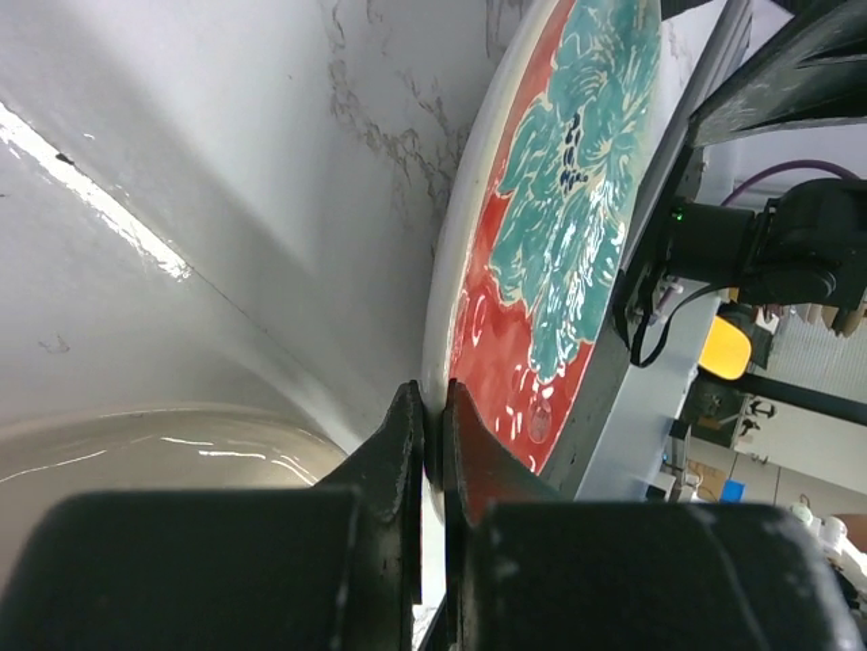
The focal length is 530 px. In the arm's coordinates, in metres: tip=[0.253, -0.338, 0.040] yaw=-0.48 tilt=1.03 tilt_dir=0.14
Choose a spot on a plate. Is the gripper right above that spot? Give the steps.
Plate: at (558, 152)
Where the gripper would land: (353, 365)
Offset right in the picture ≈ 0.101 m
Offset up in the picture ≈ 0.060 m
Picture right, in the arm's axes = (cos(yaw), sin(yaw)) = (cos(-0.48), sin(-0.48)) = (0.887, -0.462)
Picture up, in the arm's axes = (-sin(yaw), cos(yaw)) = (0.462, 0.887)
Move = offset right × picture right + offset up × picture up = 0.101 × (0.887, -0.462) + 0.060 × (0.462, 0.887) = (0.117, 0.007) m
Target = tip + move = (0.253, -0.338) + (0.117, 0.007) = (0.370, -0.331) m
Distance to move = √(0.117² + 0.007²) = 0.117 m
Lined up (within 0.02 m)? 0.117 ≥ 0.02, so no
